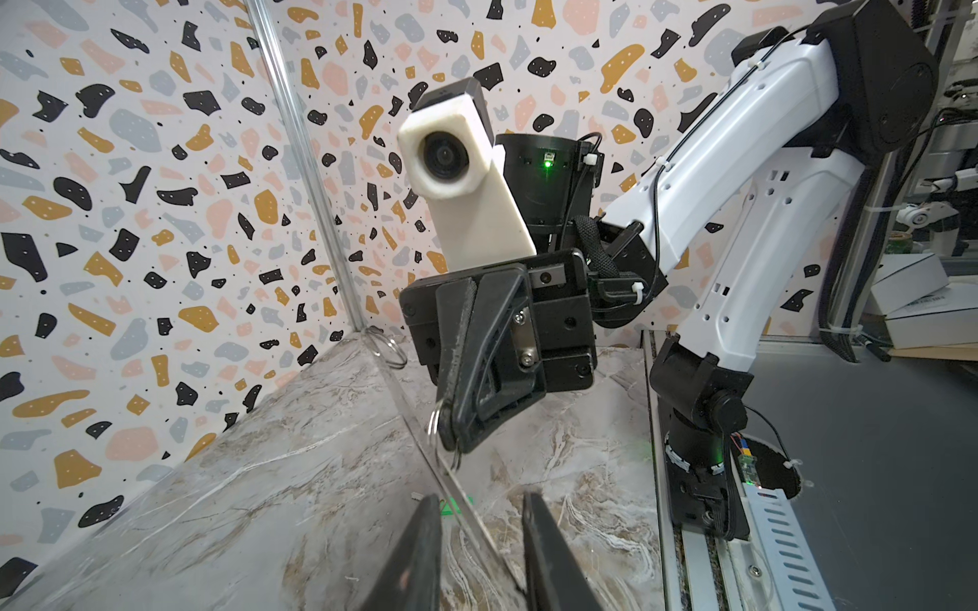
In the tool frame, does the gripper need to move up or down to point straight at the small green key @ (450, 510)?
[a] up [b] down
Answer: b
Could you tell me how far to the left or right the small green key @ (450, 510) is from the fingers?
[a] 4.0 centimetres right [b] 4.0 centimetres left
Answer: b
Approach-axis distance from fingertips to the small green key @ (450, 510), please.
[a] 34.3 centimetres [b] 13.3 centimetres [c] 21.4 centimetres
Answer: c
